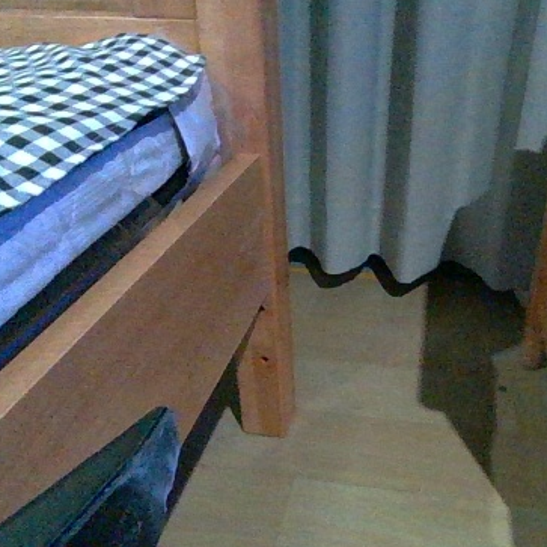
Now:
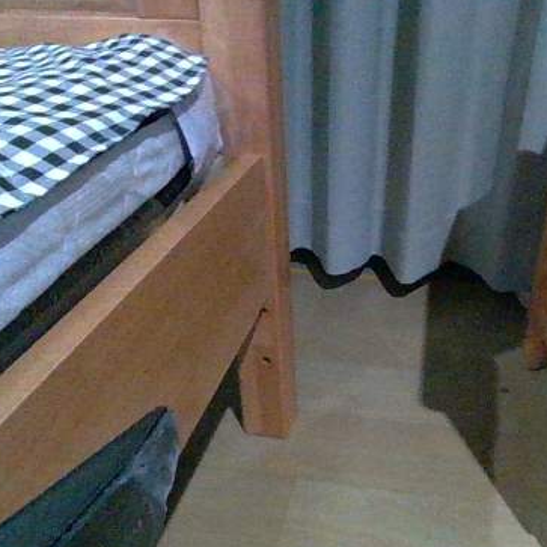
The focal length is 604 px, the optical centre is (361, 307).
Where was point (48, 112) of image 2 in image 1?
[45, 111]
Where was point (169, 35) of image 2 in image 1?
[166, 34]
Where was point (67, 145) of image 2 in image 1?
[63, 144]
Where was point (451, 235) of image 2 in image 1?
[449, 235]
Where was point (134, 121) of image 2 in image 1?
[131, 120]
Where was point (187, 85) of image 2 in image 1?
[184, 84]
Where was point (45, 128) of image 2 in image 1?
[42, 128]
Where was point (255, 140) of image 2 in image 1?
[253, 140]
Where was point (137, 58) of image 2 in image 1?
[135, 57]
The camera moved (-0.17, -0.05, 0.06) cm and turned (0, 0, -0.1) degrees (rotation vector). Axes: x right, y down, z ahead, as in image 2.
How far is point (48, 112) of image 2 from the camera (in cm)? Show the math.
Match in image 1: (45, 111)
Lens distortion: small
Corrected for the turn = (45, 111) rotated by (0, 0, 0.1) degrees = (45, 110)
Shift in x = 45 - 48 = -3 px, too small to triangulate
Depth: about 35.5 cm
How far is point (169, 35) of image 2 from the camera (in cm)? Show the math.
Match in image 1: (166, 34)
Lens distortion: small
Corrected for the turn = (166, 34) rotated by (0, 0, 0.1) degrees = (166, 34)
Shift in x = 166 - 169 = -3 px, too small to triangulate
Depth: about 52.6 cm
